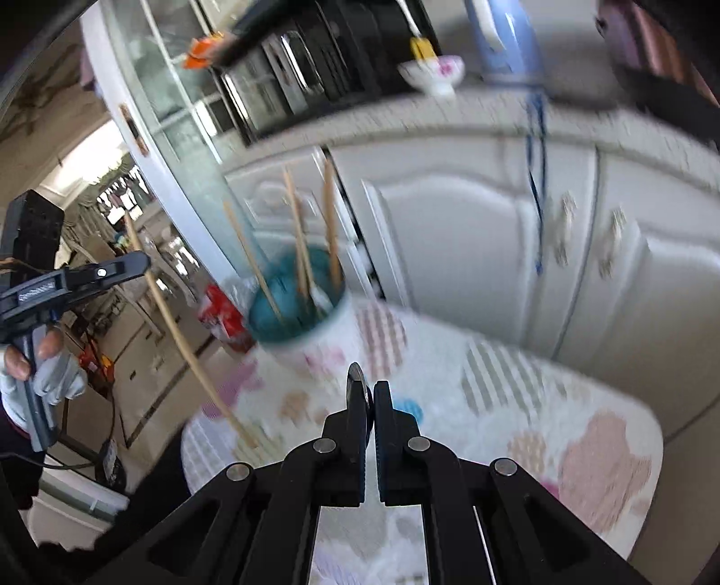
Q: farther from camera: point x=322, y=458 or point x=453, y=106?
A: Point x=453, y=106
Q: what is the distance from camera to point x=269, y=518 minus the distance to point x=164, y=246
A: About -150.1 centimeters
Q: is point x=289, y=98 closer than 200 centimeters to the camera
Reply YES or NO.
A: YES
